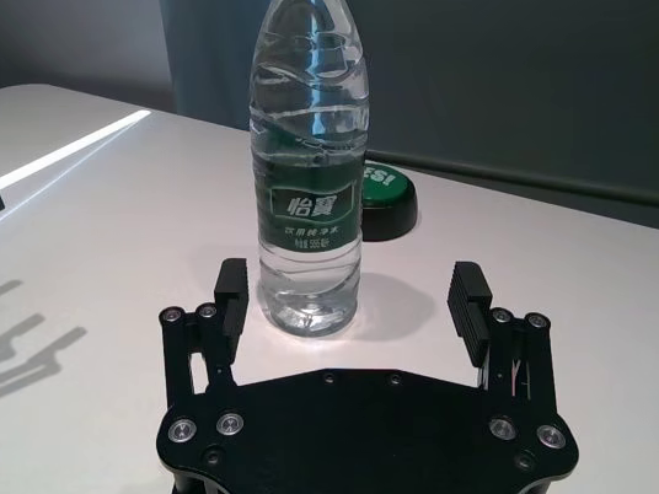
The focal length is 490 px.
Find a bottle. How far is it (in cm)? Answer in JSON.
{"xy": [307, 86], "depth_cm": 22.7}
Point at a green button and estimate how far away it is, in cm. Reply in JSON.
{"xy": [384, 183], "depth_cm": 40.2}
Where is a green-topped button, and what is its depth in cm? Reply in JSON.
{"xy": [390, 214], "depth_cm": 39.0}
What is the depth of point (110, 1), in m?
0.65
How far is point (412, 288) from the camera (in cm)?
35.2
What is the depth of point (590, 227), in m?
0.42
